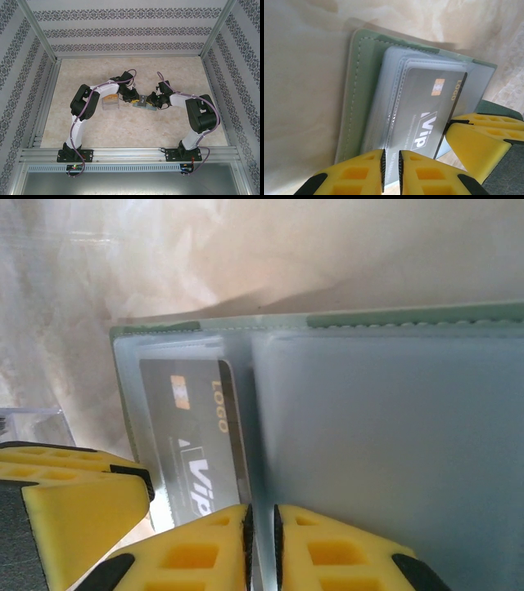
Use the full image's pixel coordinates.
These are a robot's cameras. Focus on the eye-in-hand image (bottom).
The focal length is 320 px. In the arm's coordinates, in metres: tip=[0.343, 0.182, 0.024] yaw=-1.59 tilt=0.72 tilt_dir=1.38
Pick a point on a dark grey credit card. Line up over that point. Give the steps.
Dark grey credit card: at (192, 436)
Spot straight below the gripper: (271, 514)
Gap right in the image ≈ -0.031 m
Gap up in the image ≈ 0.016 m
Image right, in the arm's axes = (cos(yaw), sin(yaw)) = (cos(-1.59), sin(-1.59)) = (-0.019, -1.000)
Image up, in the arm's axes = (-sin(yaw), cos(yaw)) = (1.000, -0.019)
Move = gap right * image right + gap up * image up = -0.031 * (-0.019, -1.000) + 0.016 * (1.000, -0.019) = (0.017, 0.031) m
Target = tip + move = (0.343, 0.182) + (0.017, 0.031) = (0.360, 0.213) m
Distance to move = sqrt(0.017^2 + 0.031^2) = 0.035 m
Already lined up (within 0.02 m)? 0.035 >= 0.02, so no
